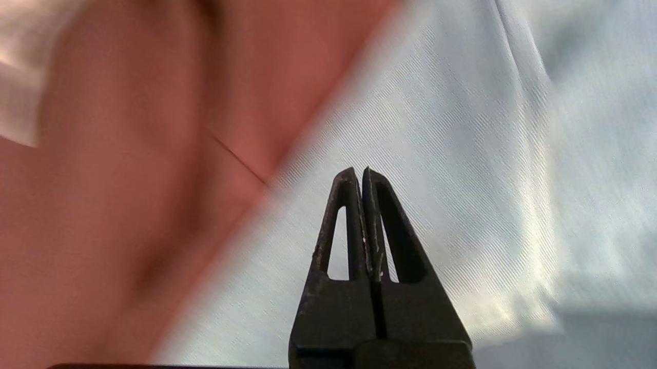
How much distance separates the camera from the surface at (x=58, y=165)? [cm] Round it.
approximately 15 cm
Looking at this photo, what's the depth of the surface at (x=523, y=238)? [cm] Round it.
approximately 18 cm
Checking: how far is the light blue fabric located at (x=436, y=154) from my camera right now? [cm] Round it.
approximately 16 cm
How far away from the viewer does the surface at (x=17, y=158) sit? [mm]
approximately 149 mm
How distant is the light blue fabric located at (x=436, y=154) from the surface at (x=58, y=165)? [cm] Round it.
approximately 18 cm
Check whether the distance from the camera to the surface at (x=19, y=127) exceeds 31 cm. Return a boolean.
false
